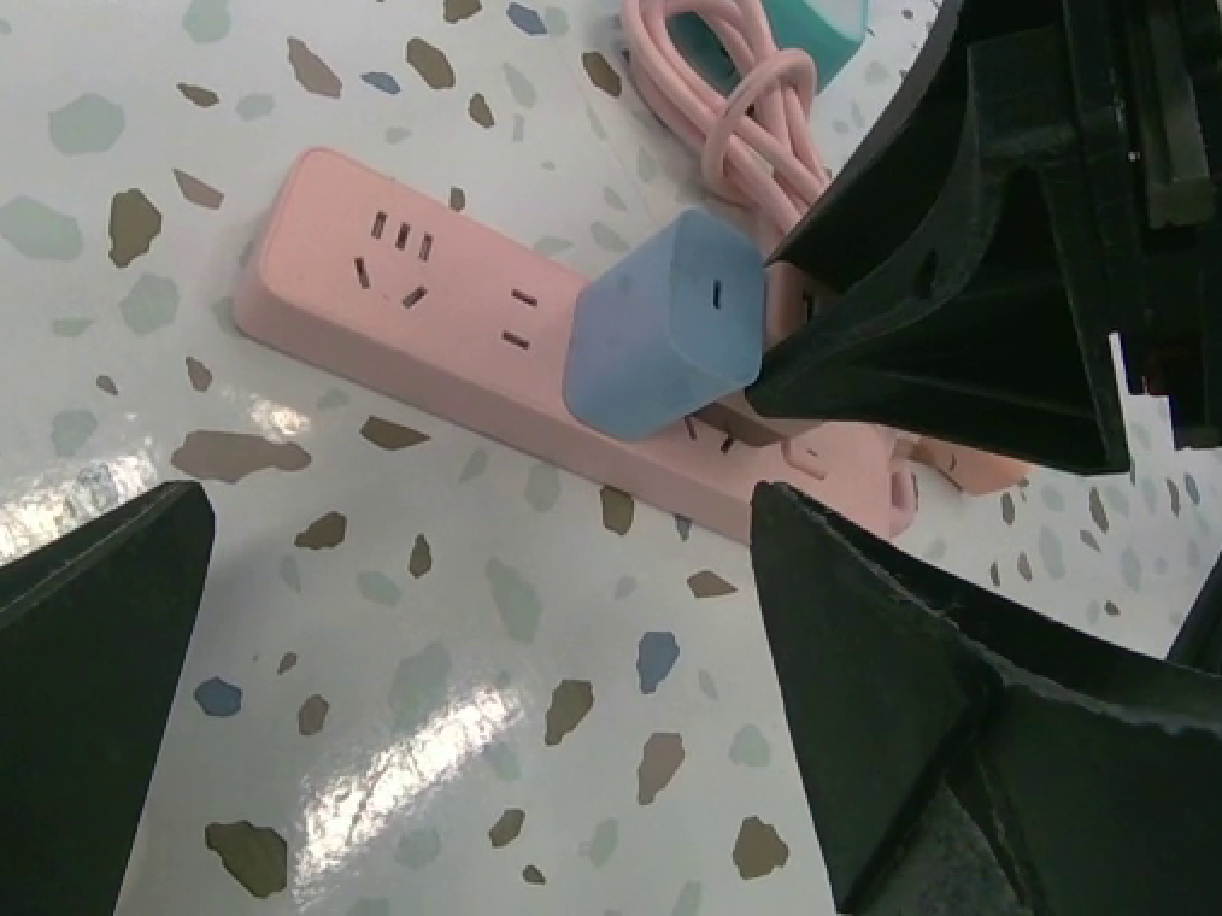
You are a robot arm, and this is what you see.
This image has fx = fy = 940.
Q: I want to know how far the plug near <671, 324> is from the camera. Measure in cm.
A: The distance from the camera to the plug near <671, 324> is 20.7cm.
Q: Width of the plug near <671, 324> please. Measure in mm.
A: The width of the plug near <671, 324> is 57mm.
